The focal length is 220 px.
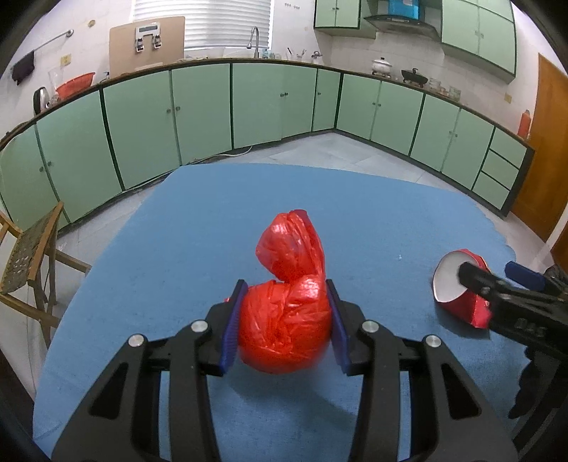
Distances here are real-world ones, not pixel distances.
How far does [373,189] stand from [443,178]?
1.994 m

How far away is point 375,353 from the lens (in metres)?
0.060

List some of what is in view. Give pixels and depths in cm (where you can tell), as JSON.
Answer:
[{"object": "wooden chair", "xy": [31, 255]}, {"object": "crumpled red plastic bag", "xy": [285, 313], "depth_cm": 9.4}, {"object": "blue tablecloth", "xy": [198, 227], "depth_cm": 22.4}]

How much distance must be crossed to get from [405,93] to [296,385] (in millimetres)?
2301

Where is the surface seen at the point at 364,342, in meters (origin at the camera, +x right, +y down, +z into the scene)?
(0.029, 0.041, 0.070)

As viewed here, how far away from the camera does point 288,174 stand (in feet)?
1.049

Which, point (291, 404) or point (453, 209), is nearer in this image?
point (291, 404)

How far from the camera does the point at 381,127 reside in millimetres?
1916

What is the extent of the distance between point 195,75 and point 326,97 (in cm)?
141.9

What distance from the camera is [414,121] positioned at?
5.322 ft

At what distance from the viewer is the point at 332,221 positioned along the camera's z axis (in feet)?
0.791

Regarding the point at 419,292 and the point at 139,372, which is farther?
the point at 419,292

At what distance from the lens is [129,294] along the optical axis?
6.07 inches

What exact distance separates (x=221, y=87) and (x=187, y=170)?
50.34 inches

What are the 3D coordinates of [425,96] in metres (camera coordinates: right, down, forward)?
(1.281, -1.244, 1.399)

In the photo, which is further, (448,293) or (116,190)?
(116,190)

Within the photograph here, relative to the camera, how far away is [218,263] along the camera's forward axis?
19.0 cm

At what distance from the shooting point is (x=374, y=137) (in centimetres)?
203.7
